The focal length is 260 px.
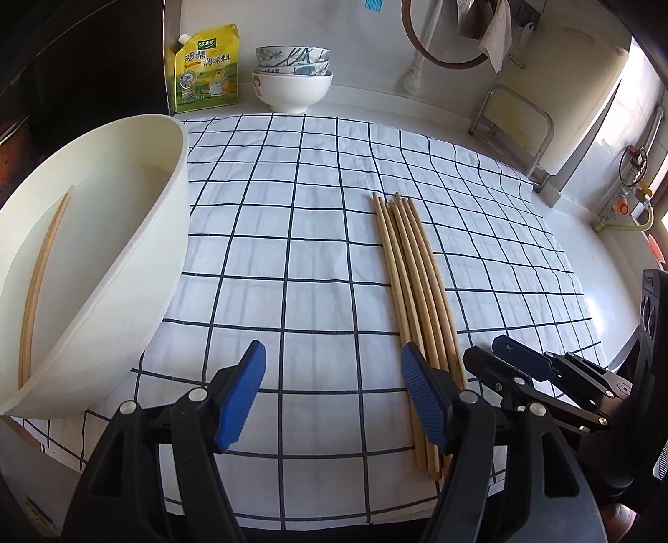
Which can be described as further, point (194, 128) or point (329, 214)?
point (194, 128)

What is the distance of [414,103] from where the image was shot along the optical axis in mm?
439

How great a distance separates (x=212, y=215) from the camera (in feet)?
0.666

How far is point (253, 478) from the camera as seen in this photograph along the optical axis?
102 mm

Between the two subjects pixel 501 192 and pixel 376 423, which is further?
pixel 501 192

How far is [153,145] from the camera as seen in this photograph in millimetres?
178

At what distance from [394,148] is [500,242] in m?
0.193

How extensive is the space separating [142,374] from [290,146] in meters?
0.286

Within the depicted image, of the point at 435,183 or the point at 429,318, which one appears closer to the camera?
the point at 429,318

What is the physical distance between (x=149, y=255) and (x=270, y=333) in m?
0.087

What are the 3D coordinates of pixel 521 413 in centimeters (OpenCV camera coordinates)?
(6.8, 4.8, 6.5)

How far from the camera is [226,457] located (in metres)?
0.106

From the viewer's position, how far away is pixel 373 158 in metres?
0.299

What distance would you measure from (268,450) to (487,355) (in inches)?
5.61

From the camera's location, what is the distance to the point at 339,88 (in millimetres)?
406

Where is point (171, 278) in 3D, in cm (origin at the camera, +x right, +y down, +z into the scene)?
(-9.9, -0.1, 13.3)

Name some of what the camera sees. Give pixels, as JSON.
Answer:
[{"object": "white tub", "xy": [104, 293]}]

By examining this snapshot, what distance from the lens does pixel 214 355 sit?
14.0 centimetres
